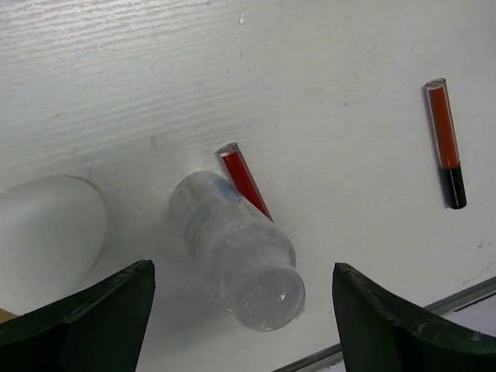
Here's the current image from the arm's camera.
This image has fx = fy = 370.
(1) If the red-and-black stick located at column 243, row 178 were shoved straight away from the white egg-shaped sponge located at column 31, row 239, which way would it slide in the camera's view, right or left?
Solution: right
(2) If the red-and-black stick located at column 243, row 178 were moved slightly rightward in the frame, would it get farther from the white egg-shaped sponge located at column 31, row 239 in the image?
Solution: yes
